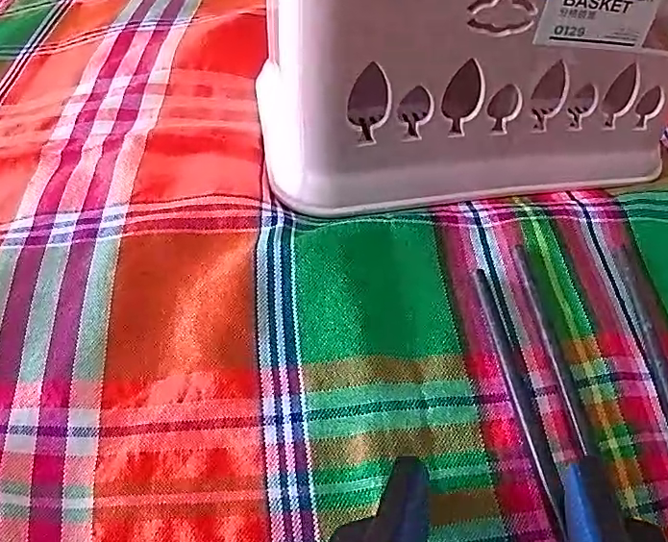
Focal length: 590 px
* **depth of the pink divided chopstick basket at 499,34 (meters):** 0.148
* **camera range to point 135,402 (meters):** 0.138
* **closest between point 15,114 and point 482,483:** point 482,483
